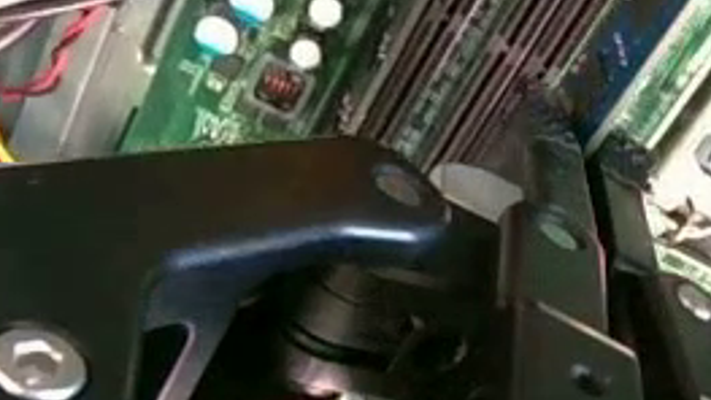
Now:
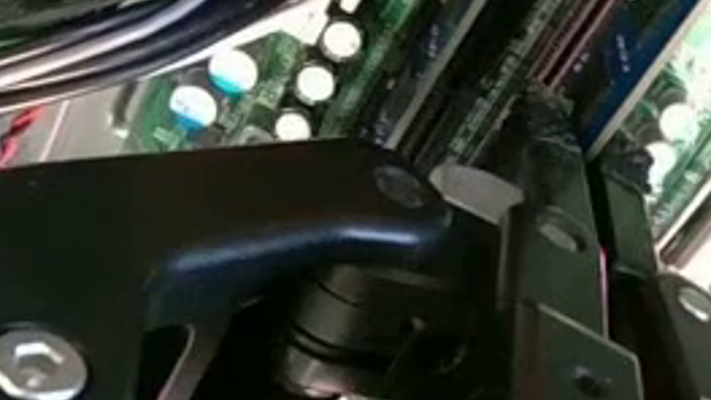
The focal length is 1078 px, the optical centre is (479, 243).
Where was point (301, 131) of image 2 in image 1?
[312, 59]
